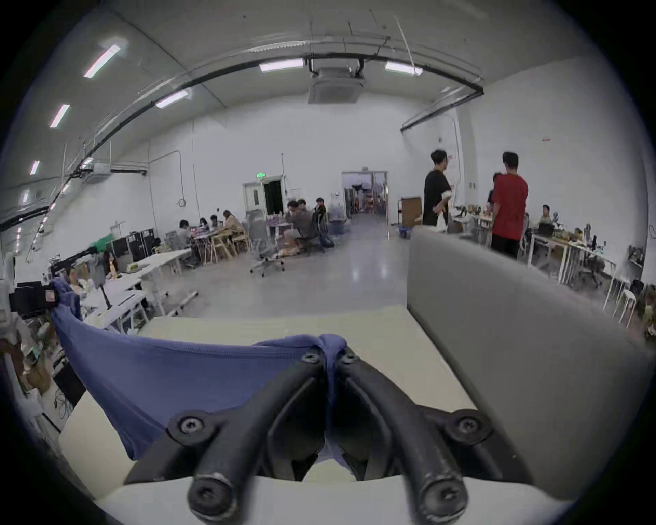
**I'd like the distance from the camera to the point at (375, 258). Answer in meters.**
3.691

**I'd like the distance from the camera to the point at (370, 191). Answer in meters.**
6.715

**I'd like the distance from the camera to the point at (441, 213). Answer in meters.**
1.867

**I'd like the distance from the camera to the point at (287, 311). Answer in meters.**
2.132

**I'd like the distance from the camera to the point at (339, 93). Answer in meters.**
2.757

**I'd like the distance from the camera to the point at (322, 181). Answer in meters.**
6.254

